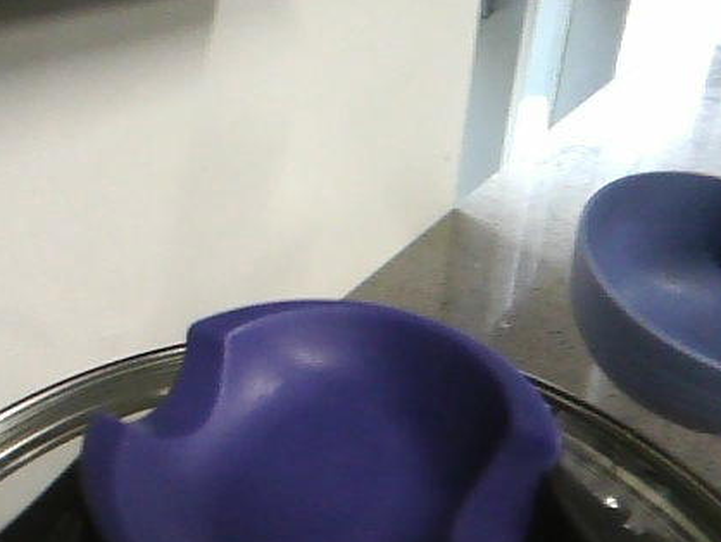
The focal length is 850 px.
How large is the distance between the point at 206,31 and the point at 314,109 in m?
0.137

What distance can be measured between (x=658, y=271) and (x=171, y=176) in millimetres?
268

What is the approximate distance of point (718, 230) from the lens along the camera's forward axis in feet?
1.512

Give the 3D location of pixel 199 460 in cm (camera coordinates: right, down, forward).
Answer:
(-2.2, 2.5, 11.3)

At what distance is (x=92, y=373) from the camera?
0.634 ft

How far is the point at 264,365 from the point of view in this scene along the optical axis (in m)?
0.126

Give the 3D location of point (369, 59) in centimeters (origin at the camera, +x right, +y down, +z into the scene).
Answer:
(0.7, -15.6, 62.9)

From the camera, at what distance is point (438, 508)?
11.3cm

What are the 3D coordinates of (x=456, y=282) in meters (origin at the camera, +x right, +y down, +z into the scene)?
(0.083, 0.010, 0.744)

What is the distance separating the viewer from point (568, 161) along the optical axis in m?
1.022

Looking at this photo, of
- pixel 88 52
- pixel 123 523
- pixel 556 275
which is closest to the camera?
pixel 123 523

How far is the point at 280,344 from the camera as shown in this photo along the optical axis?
0.128 meters

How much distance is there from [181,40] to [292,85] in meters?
0.117

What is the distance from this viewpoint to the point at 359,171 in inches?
26.38

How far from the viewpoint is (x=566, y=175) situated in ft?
3.225

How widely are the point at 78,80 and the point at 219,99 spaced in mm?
110

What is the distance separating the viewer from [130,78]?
41.4 centimetres

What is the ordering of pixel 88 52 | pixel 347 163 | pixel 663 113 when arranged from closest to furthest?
1. pixel 88 52
2. pixel 347 163
3. pixel 663 113

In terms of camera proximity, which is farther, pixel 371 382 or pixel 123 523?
pixel 371 382

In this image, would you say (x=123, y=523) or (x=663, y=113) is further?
(x=663, y=113)

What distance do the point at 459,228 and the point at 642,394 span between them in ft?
1.501

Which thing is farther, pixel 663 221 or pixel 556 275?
pixel 556 275

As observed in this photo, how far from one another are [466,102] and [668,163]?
13.06 inches
